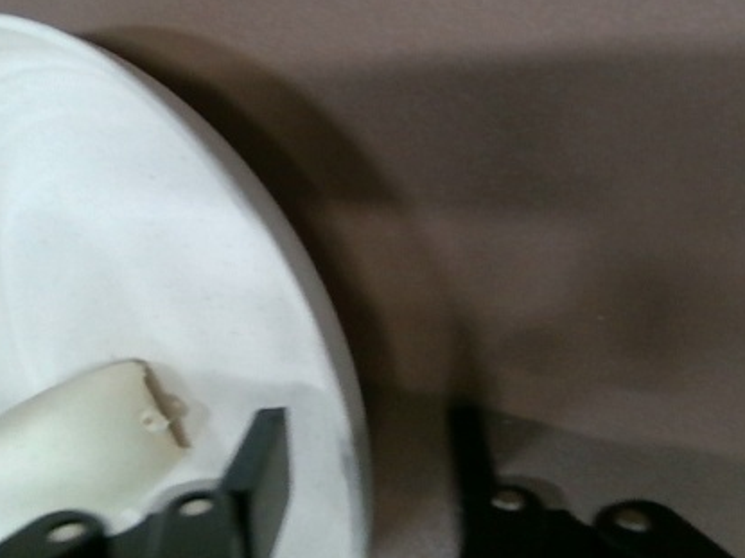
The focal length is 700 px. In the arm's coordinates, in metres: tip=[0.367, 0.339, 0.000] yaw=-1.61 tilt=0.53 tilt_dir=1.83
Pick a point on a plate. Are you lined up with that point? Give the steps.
Plate: pixel (49, 225)
Spot straight below the gripper: (382, 432)
Gap right in the image ≈ -0.110 m
Gap up in the image ≈ 0.039 m
Image right, in the arm's axes = (cos(yaw), sin(yaw)) = (cos(-1.61), sin(-1.61)) = (-0.039, -0.999)
Image up, in the arm's axes = (-sin(yaw), cos(yaw)) = (0.999, -0.039)
Move = gap right × image right + gap up × image up = -0.110 × (-0.039, -0.999) + 0.039 × (0.999, -0.039) = (0.043, 0.108) m
Target = tip + move = (0.367, 0.339) + (0.043, 0.108) = (0.410, 0.447) m
Length of the move = √(0.043² + 0.108²) = 0.116 m
Lined up (within 0.02 m)? 0.116 ≥ 0.02, so no
